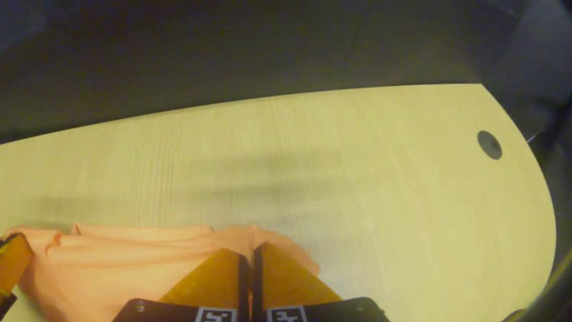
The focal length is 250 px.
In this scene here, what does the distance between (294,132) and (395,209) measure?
161 millimetres

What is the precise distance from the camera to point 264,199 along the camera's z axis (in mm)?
241

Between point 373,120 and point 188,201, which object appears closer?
point 188,201

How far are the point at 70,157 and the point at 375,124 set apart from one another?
46.6 cm

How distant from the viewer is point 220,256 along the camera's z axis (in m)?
0.12

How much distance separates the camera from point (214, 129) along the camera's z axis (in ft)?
0.99

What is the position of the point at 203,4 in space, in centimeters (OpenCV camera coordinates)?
(-7.6, -17.7, 18.0)

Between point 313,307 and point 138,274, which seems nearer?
point 313,307

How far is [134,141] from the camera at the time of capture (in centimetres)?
28.6

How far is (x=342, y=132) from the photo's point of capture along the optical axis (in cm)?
30.1

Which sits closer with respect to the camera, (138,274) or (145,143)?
(138,274)

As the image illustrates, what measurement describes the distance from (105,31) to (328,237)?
0.34 metres

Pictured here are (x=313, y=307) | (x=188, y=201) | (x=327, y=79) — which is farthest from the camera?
(x=327, y=79)

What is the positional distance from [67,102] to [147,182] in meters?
0.22

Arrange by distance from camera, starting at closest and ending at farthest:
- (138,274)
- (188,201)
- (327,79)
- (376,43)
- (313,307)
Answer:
(313,307)
(138,274)
(188,201)
(376,43)
(327,79)

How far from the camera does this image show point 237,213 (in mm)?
231

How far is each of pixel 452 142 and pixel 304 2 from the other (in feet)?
0.96

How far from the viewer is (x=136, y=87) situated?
26.3cm

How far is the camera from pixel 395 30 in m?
0.26

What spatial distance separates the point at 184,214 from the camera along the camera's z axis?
0.736 feet

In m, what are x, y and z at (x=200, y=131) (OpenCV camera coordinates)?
(-0.113, -0.044, 0.299)

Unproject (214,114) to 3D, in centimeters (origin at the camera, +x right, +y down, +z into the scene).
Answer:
(-9.8, -7.2, 31.7)

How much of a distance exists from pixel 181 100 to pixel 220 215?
7.80 inches
